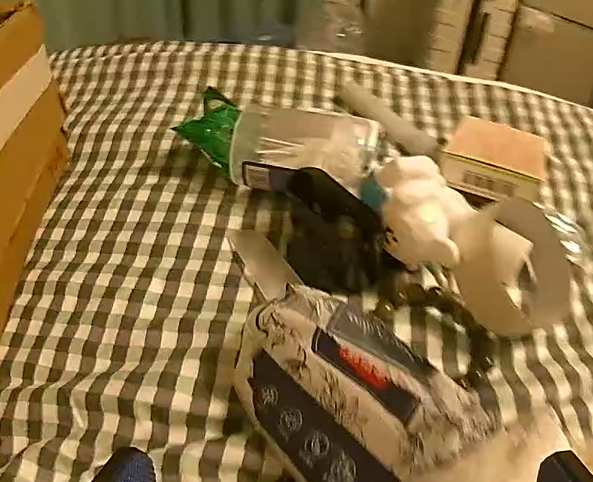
1. Locate a soft printed blue-and-white tissue pack and estimate the distance from the camera (centimeters). Format: JSON
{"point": [356, 400], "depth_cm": 16.1}
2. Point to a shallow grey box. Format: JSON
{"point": null}
